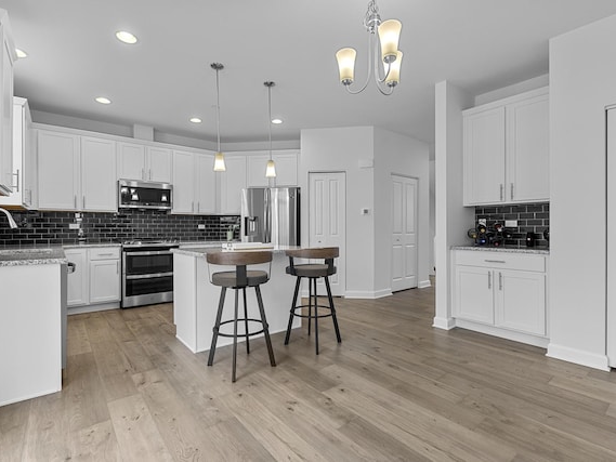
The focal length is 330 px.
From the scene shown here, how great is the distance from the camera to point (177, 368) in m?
2.56

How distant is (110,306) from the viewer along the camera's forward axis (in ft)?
14.7

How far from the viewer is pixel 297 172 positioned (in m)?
5.50

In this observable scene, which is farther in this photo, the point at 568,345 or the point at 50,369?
the point at 568,345

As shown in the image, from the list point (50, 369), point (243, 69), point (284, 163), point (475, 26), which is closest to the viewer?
point (50, 369)

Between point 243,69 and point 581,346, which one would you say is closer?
point 581,346

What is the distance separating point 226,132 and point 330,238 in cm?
246

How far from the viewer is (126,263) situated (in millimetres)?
4443

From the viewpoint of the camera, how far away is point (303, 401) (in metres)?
2.07

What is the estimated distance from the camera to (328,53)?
307 centimetres

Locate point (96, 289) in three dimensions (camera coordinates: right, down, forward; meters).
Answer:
(-2.77, 0.76, 4.28)

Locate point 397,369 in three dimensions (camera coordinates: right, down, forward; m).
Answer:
(0.68, 1.06, 2.57)

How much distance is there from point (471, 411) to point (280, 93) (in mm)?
3573

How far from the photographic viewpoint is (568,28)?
274 centimetres

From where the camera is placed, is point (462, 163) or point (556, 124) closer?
point (556, 124)

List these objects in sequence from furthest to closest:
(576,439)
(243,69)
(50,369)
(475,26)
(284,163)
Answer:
1. (284,163)
2. (243,69)
3. (475,26)
4. (50,369)
5. (576,439)

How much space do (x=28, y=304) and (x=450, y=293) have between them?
3719 millimetres

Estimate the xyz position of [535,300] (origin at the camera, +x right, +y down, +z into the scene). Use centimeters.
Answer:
(205, 63, 308)

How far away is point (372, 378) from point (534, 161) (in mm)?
2622

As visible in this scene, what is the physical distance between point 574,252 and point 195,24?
3.53 m

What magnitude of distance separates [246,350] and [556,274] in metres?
2.73

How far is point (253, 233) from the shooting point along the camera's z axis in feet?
17.6

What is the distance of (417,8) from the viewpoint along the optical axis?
7.96 feet
